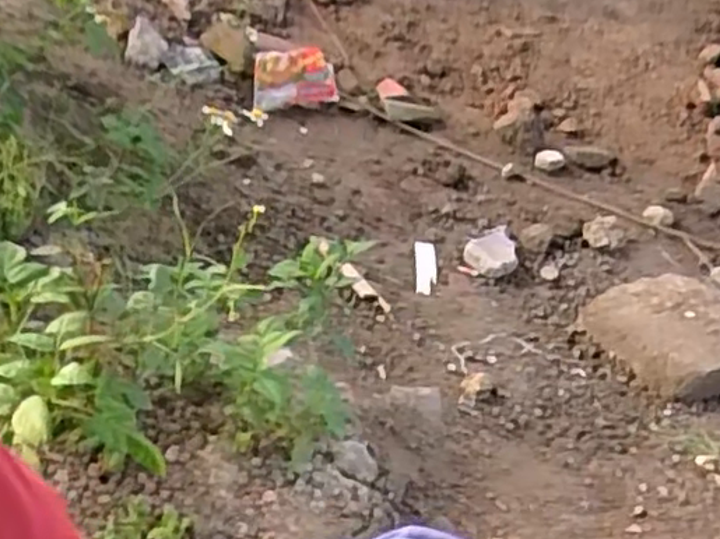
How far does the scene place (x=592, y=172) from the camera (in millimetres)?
1521

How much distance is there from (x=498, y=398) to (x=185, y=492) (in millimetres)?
436

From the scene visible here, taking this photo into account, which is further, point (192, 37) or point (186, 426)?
point (192, 37)

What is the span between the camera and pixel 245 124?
1.40 meters

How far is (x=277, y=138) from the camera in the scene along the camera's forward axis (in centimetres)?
145.5

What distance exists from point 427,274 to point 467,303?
3.10 inches

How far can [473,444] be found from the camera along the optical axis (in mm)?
972

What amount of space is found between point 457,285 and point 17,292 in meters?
0.71

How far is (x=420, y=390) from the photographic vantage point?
1028 millimetres

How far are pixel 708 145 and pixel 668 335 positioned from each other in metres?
0.63

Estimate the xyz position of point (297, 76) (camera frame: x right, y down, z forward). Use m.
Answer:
(-0.108, -0.335, 1.479)

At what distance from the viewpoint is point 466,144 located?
1.54 meters

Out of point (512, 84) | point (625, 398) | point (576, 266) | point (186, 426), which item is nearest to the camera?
point (186, 426)

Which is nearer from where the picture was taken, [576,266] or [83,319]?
[83,319]

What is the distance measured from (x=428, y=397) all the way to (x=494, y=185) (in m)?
0.57

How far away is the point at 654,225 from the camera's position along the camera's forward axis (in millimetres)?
1428

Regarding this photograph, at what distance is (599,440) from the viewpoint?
0.99 meters

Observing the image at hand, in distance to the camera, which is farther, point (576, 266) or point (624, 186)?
point (624, 186)

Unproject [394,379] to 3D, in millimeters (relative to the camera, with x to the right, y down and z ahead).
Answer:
(45, 139, 1072)

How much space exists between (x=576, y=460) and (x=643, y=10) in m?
1.37

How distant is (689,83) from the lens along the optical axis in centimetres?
177.2

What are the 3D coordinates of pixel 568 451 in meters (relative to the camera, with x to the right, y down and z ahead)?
(0.242, 0.212, 0.971)

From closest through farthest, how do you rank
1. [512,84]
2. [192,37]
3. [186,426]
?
1. [186,426]
2. [192,37]
3. [512,84]
